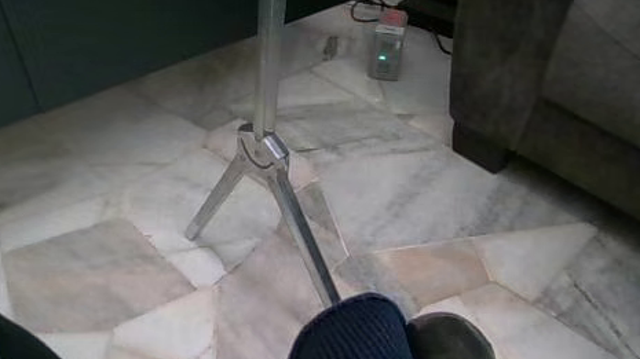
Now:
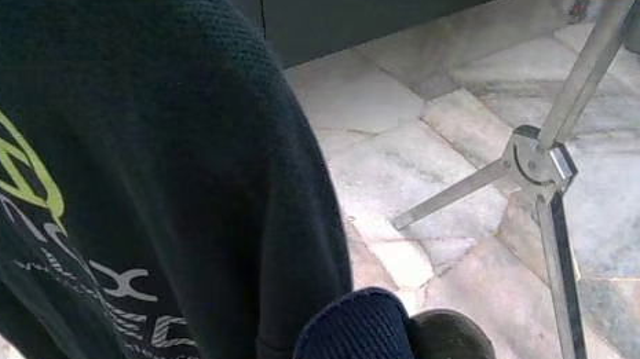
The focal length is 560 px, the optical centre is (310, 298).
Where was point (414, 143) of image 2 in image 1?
[200, 167]
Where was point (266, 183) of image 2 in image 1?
moved
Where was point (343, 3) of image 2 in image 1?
[99, 47]
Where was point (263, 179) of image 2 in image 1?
moved
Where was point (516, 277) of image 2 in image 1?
[296, 263]
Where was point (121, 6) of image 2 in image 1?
out of view
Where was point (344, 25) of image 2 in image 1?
[105, 66]
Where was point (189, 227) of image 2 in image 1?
out of view
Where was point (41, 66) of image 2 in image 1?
out of view
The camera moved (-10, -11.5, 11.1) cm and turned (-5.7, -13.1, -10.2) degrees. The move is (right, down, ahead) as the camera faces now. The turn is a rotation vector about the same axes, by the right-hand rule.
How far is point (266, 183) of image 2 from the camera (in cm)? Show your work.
In image 1: it moved, so can't triangulate
Depth by eye ≈ 11.2 cm
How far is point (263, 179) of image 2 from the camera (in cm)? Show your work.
In image 1: it moved, so can't triangulate
Depth by eye ≈ 11.1 cm
